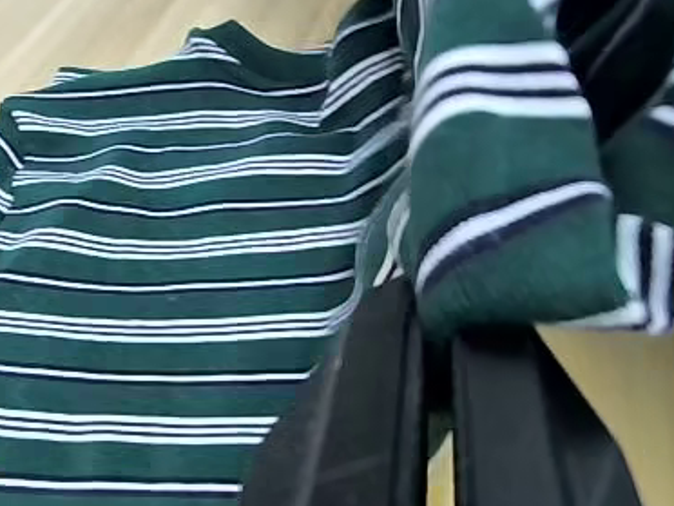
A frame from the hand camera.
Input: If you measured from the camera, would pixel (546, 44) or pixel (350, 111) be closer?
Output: The nearer one is pixel (546, 44).
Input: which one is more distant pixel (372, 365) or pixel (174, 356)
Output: Pixel (174, 356) is the more distant one.
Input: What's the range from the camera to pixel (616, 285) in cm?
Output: It's about 6.5 centimetres away.
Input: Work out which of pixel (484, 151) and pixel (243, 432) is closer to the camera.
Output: Looks like pixel (484, 151).
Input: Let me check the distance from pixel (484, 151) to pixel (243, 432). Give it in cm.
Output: Just about 14.3 centimetres.
